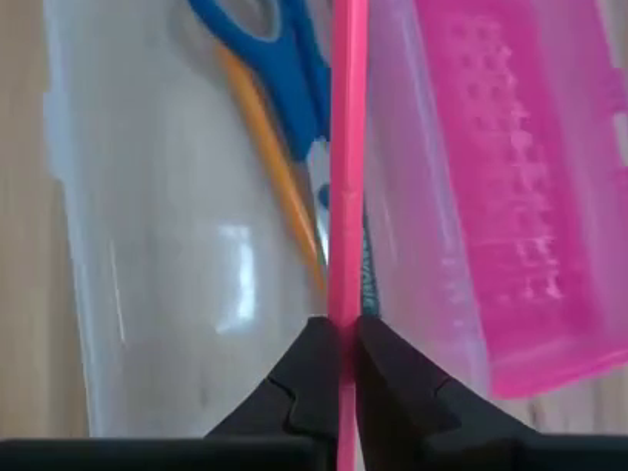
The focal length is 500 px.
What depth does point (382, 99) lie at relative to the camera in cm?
21.0

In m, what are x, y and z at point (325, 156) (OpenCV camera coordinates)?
(0.004, -0.031, 0.197)

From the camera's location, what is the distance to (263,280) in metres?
0.19

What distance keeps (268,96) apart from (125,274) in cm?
8.5

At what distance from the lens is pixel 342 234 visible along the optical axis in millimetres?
100

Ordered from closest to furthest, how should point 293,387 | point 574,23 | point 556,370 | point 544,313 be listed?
point 293,387 → point 556,370 → point 544,313 → point 574,23

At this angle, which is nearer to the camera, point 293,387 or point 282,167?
point 293,387

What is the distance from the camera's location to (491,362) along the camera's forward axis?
0.22 m

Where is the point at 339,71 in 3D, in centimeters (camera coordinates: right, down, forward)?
(0.5, -3.2, 9.9)

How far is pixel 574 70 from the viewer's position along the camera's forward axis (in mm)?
277

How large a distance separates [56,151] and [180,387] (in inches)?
3.58

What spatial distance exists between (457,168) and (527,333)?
0.09 meters

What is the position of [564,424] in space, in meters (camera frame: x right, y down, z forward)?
(0.124, 0.094, 0.250)

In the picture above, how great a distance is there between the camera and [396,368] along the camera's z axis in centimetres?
7.8

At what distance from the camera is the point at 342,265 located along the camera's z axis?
0.10m

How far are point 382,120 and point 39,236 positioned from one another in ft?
0.45

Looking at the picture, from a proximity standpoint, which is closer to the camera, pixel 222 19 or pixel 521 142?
pixel 222 19

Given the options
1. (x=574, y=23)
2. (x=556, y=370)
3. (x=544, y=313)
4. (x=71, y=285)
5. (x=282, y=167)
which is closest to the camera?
(x=71, y=285)

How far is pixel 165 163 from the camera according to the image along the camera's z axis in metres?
0.18

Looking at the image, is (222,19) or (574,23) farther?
(574,23)

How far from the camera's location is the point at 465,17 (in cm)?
26.8

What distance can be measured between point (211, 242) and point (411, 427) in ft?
0.44

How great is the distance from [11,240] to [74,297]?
27mm
